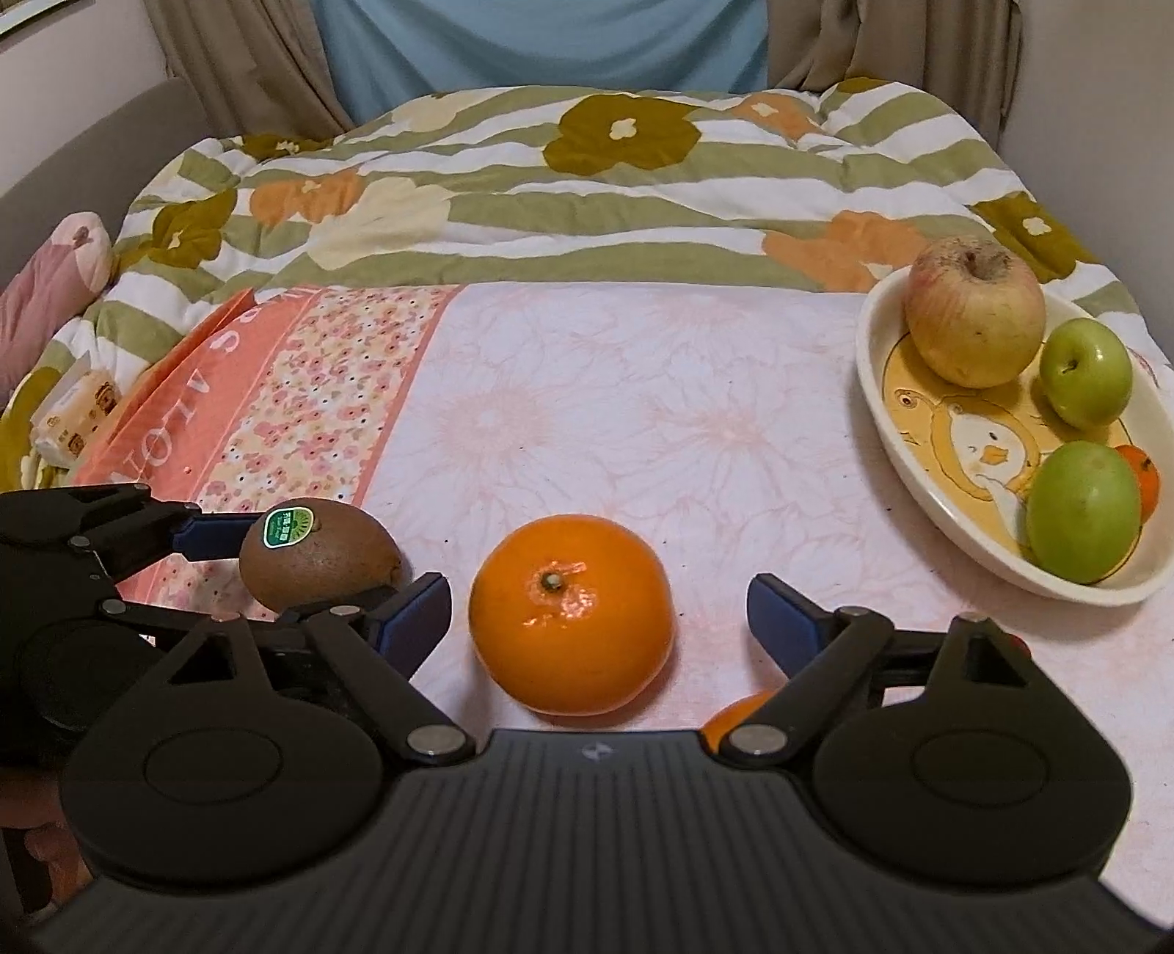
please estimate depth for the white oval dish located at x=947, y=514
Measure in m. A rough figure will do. 0.15 m
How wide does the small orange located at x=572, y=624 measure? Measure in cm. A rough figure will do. 6 cm
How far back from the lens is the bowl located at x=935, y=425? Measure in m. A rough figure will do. 0.21 m
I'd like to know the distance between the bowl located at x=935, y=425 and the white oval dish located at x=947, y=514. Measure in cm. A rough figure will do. 7 cm
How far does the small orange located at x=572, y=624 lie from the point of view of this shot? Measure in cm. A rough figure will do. 14 cm
